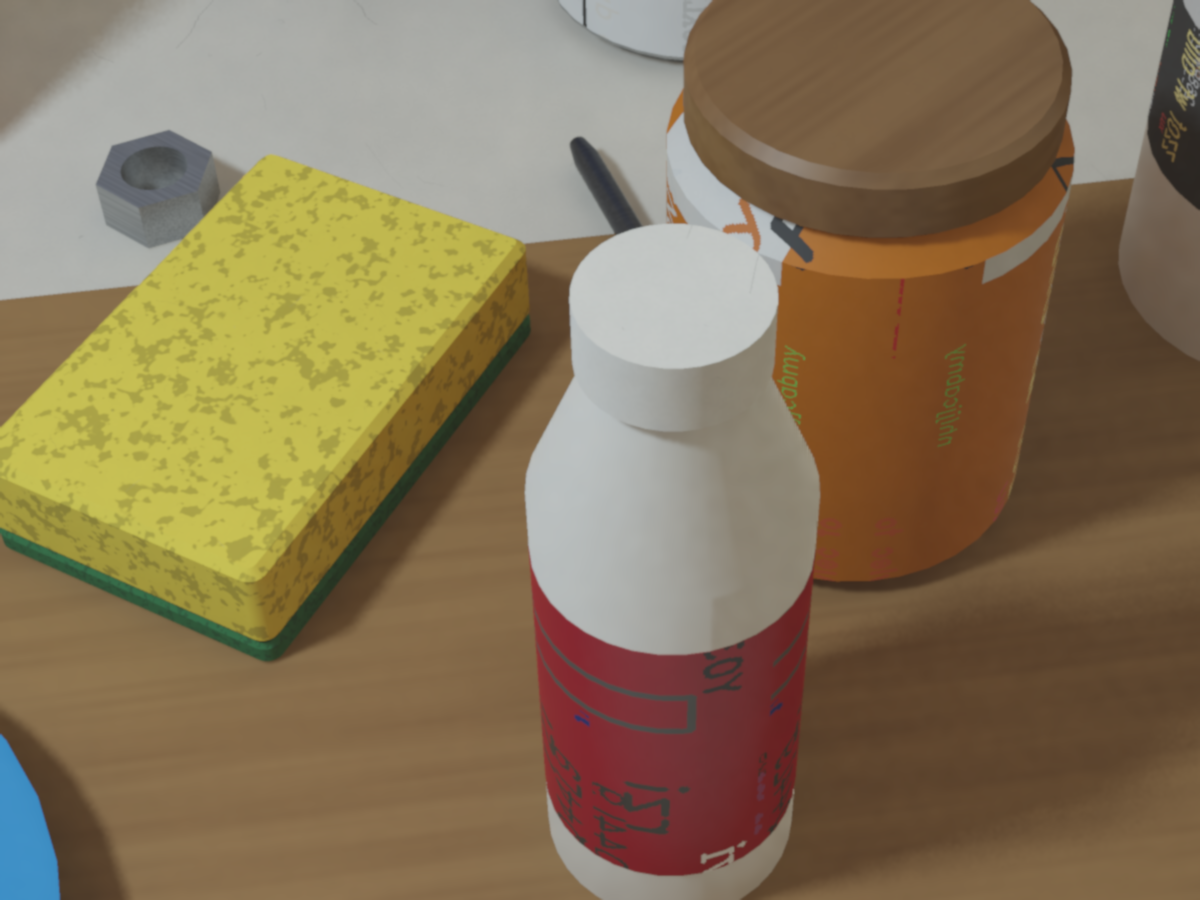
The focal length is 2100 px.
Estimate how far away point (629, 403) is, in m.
0.299
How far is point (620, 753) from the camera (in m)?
0.351
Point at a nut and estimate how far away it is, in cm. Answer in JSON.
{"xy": [157, 187], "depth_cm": 53.1}
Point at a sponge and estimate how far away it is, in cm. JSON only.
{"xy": [262, 403], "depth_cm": 43.8}
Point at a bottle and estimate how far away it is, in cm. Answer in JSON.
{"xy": [671, 573], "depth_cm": 31.5}
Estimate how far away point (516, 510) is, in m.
0.455
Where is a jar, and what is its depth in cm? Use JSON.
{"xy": [888, 242], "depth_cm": 36.8}
